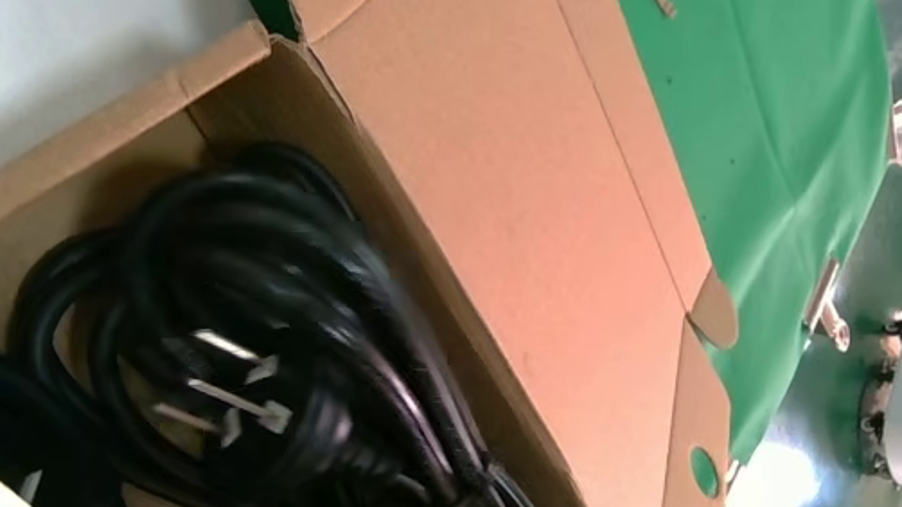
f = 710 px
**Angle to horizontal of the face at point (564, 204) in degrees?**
About 16°

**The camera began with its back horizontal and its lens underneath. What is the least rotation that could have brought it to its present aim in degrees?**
About 44°

